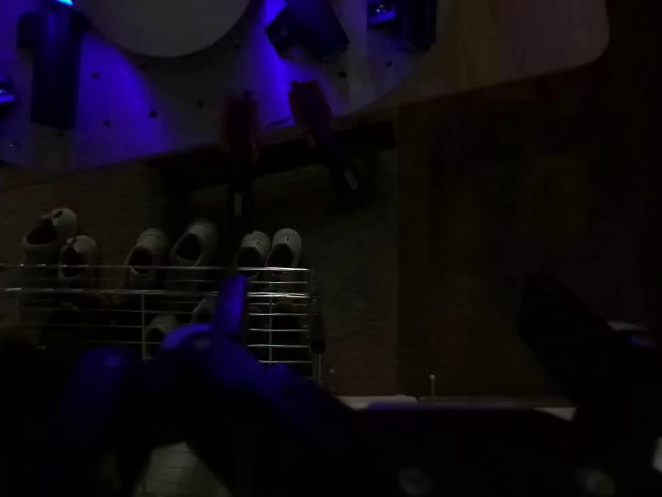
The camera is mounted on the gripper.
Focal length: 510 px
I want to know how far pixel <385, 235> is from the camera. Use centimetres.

159.3

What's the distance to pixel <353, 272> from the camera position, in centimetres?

159.5

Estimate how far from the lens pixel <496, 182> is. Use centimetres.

159.7

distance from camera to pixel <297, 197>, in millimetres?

1570

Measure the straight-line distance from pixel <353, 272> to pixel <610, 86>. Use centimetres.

94.8

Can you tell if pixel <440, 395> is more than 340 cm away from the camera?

No.

